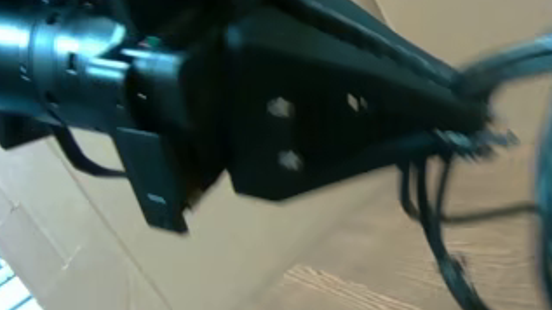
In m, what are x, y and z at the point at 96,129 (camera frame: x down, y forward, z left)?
(-0.009, 0.220, 0.064)

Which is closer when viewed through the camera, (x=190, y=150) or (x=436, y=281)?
(x=190, y=150)

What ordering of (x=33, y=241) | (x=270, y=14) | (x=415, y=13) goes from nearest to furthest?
(x=270, y=14) < (x=33, y=241) < (x=415, y=13)

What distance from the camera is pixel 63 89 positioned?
0.21 metres

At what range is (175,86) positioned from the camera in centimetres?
15.9

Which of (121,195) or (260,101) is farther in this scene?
(121,195)

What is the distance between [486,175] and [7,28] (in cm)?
79.4

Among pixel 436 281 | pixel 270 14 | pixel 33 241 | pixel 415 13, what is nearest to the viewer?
pixel 270 14

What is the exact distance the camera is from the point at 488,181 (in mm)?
857

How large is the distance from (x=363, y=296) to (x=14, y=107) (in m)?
0.61

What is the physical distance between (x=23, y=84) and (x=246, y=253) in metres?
0.81

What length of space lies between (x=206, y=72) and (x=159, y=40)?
0.02 metres

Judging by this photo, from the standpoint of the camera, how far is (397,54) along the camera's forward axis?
17.3cm

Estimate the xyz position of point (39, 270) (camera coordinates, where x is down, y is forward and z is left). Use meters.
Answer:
(0.172, 0.887, 0.343)

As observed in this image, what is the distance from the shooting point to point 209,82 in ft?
0.56

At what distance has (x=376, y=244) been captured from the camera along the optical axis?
2.938ft

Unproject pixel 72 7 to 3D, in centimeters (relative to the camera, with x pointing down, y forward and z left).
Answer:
(-5.1, 21.3, 7.0)

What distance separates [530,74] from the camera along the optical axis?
5.92 inches

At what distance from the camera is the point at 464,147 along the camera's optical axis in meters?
0.17

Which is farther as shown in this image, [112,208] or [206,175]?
[112,208]

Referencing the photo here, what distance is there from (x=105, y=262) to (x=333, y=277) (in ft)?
1.16

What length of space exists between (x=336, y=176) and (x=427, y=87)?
0.04 meters

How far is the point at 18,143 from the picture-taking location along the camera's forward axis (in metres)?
0.26
